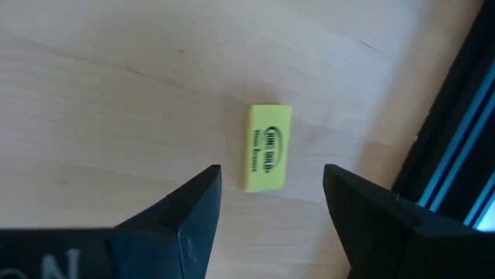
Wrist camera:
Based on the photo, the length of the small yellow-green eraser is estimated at 4.7 centimetres.
